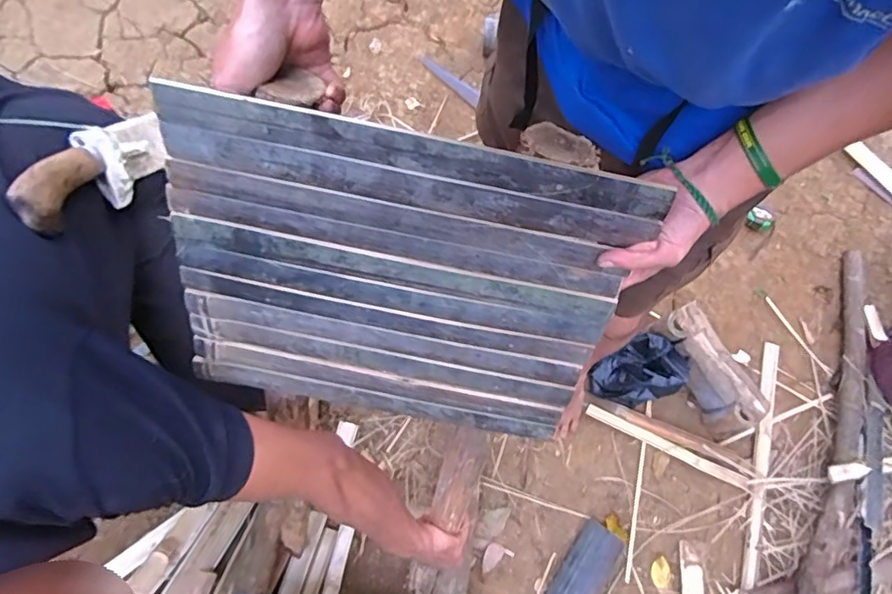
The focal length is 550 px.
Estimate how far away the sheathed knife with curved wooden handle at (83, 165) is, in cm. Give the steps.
Opposite edges: (9, 204), (164, 145)
Actual size: about 20.2 cm
Size in the image = sqrt((164 - 9)^2 + (204 - 145)^2) = 166 px
Distance = focal length * actual size / size in the image = 550 * 20.2 / 166 = 66.9 cm
